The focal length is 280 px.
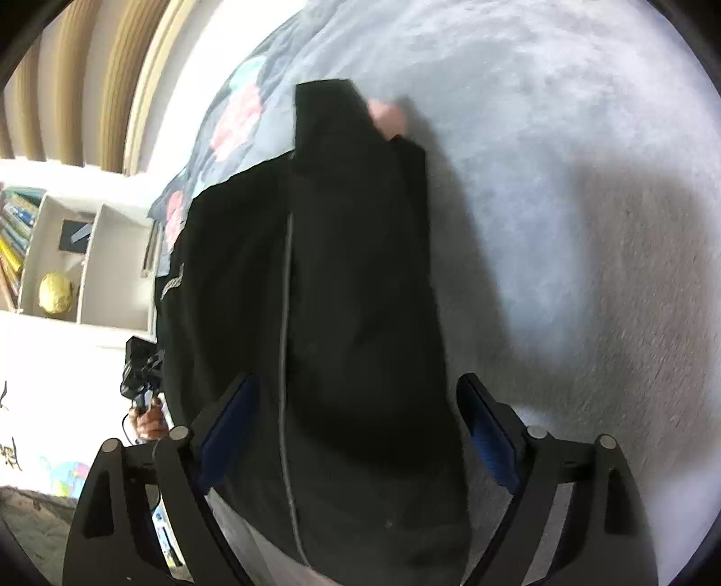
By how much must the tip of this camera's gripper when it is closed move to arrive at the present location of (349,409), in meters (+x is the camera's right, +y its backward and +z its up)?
(-0.005, 0.022, -0.008)

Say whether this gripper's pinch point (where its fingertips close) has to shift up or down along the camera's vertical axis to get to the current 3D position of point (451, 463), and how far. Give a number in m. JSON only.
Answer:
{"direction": "down", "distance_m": 0.029}

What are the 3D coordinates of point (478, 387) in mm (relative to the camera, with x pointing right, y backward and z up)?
(43, -89, -32)

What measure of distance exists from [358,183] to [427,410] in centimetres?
10.1

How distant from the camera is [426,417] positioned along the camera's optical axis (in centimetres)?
9.8

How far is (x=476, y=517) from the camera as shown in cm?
9.1

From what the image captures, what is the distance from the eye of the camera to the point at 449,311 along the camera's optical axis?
0.120m

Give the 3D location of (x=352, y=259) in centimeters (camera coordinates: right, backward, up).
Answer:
(-0.3, -11.2, 1.6)

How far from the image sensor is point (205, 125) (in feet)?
1.843

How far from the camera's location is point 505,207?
0.104 m

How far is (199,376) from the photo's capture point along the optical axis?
0.166m

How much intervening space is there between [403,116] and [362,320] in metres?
0.135

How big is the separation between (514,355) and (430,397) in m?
0.038

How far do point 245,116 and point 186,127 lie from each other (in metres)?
0.392

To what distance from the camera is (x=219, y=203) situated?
170 millimetres

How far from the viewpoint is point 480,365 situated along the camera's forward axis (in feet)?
0.351

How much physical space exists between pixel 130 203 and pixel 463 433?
137.1 centimetres

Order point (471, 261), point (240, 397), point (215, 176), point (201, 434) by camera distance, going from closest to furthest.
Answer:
point (201, 434) → point (240, 397) → point (471, 261) → point (215, 176)

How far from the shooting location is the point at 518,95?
9.5 cm

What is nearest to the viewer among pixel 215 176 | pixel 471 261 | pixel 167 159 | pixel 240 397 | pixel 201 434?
pixel 201 434

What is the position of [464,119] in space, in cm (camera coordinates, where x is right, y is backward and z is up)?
(5.6, -11.8, 9.6)

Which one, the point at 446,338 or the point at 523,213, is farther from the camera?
the point at 446,338

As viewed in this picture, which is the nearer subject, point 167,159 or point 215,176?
point 215,176

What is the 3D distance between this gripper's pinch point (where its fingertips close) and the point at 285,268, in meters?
0.068

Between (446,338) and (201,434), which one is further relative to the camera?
(446,338)

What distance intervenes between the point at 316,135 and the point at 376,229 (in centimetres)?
6.7

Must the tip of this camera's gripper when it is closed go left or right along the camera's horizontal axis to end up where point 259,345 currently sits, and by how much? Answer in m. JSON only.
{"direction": "left", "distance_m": 0.056}
